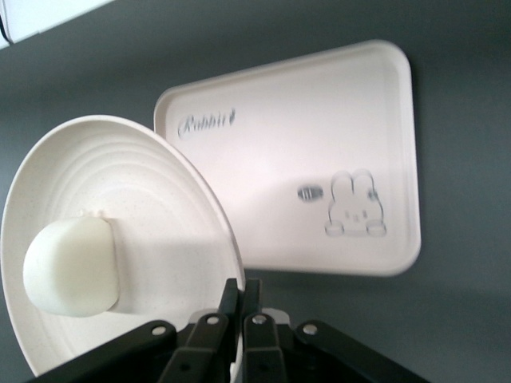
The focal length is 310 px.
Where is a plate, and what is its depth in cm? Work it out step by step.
Pixel: (300, 143)
Endpoints: (280, 62), (292, 270)
Apparent size = √((292 − 280)² + (270 − 62)²) = 208 px
Physical size ≈ 22.7 cm
Distance from the camera = focal length × physical size ÷ apparent size = 310 × 22.7 ÷ 208 = 33.8 cm
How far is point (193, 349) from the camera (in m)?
0.10
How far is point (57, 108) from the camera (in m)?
0.49
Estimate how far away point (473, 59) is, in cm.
26.8
